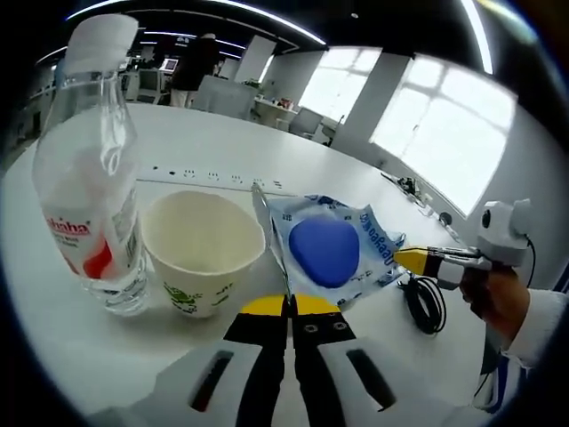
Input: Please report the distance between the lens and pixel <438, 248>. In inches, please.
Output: The range from the camera to pixel <438, 248> is 7.5 inches.
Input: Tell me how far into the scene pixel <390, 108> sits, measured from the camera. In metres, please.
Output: Relative to the camera, pixel <390, 108> sits at a depth of 2.141 metres.
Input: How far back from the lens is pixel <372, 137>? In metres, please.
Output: Seen from the camera, pixel <372, 137> lies at a depth of 2.412 metres.
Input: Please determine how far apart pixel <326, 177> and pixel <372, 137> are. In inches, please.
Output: The Euclidean distance from pixel <326, 177> to pixel <372, 137> measures 94.1 inches.
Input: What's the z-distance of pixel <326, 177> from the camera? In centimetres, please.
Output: Seen from the camera, pixel <326, 177> lies at a depth of 53.8 centimetres.
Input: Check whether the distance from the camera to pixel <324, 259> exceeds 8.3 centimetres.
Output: Yes.
